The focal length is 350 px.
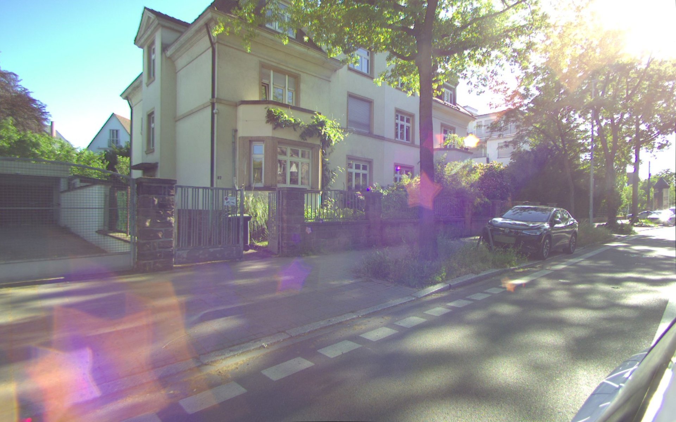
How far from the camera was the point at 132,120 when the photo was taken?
863 inches

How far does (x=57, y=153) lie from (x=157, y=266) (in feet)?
74.3

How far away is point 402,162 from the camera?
21.0 m

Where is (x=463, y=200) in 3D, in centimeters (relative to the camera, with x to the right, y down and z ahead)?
(599, -30, 1614)

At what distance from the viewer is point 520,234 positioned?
10.7m

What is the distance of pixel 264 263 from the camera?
26.0 feet

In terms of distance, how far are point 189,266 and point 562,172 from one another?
91.3ft

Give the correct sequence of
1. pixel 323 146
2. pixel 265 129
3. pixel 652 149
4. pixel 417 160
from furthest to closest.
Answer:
1. pixel 652 149
2. pixel 417 160
3. pixel 323 146
4. pixel 265 129

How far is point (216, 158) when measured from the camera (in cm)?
1312

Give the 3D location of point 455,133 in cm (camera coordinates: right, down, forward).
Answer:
(803, -466, 2303)

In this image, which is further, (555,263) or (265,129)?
(265,129)

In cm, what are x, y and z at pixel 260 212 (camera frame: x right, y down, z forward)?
(-246, 19, 1184)

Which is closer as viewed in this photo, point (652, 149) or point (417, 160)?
point (417, 160)

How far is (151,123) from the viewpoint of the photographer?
17.2m

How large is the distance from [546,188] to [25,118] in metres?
51.0

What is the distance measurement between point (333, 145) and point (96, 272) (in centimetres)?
1220

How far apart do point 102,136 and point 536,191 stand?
57904 millimetres

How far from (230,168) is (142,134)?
755 cm

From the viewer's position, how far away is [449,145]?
989 inches

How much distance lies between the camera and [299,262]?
8199mm

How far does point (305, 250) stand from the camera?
9.60 metres

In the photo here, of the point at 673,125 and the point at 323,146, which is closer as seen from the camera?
the point at 323,146

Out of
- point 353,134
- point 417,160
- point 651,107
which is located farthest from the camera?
point 651,107
